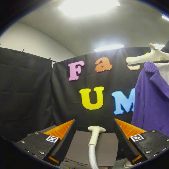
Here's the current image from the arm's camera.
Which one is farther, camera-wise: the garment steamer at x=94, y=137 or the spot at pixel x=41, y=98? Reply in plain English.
Comparing how far the garment steamer at x=94, y=137 and the spot at pixel x=41, y=98 are from the camera, the farther is the spot at pixel x=41, y=98.
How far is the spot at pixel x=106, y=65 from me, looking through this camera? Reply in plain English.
The range from the camera to the spot at pixel x=106, y=65 is 98.2 centimeters.
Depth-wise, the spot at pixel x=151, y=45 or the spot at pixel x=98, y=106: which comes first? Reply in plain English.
Comparing the spot at pixel x=151, y=45 with the spot at pixel x=98, y=106, the nearer to the camera is the spot at pixel x=151, y=45.
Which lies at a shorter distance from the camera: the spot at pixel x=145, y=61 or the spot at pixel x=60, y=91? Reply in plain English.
Of the spot at pixel x=60, y=91 and the spot at pixel x=145, y=61, the one nearer the lens is the spot at pixel x=145, y=61.
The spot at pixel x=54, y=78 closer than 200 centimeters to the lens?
yep
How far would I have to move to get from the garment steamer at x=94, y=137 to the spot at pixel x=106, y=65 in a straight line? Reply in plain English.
The garment steamer at x=94, y=137 and the spot at pixel x=106, y=65 sit about 94.8 centimeters from each other.
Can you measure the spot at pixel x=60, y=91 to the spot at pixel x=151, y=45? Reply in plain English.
From the spot at pixel x=60, y=91 to the spot at pixel x=151, y=45 it is 114.4 centimeters.
